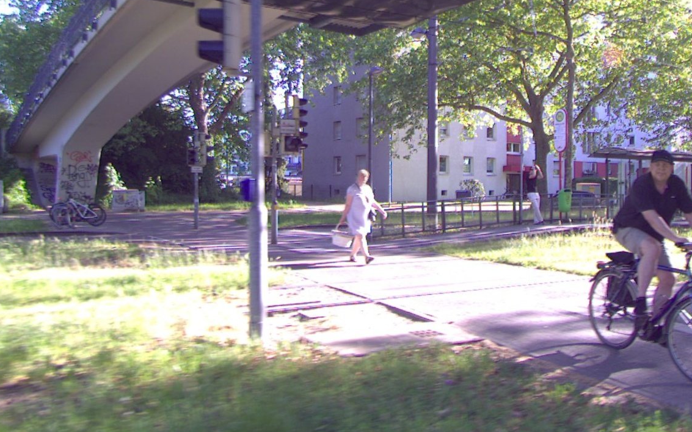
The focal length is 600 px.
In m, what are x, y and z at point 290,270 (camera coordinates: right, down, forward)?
(-0.84, 0.79, 9.30)

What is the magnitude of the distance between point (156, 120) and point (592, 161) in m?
39.7

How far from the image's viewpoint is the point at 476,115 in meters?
47.4

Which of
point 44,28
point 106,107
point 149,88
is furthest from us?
point 44,28

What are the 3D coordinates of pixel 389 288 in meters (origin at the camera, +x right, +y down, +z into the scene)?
(0.58, 0.92, 7.96)

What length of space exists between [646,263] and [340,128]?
1705 inches

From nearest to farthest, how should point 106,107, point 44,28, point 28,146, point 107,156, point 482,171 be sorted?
point 106,107
point 44,28
point 28,146
point 107,156
point 482,171

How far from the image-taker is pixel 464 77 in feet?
91.7

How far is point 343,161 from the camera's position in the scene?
156 feet

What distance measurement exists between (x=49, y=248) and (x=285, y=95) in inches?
243

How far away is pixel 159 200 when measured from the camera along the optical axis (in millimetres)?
31843

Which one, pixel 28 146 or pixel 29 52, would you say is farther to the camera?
pixel 28 146

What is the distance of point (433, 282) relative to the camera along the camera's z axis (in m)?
8.51

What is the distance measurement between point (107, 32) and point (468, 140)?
34514 millimetres

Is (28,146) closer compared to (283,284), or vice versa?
(283,284)

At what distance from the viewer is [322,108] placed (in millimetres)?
50048

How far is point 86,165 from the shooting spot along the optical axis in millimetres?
28785

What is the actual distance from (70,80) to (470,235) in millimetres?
16000

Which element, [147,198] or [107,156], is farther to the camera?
[107,156]

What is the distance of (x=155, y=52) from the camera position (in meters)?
16.4

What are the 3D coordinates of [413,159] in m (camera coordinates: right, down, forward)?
(5.02, -4.01, 43.96)

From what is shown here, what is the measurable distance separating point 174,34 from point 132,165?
2589cm

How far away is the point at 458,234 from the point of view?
50.3 feet
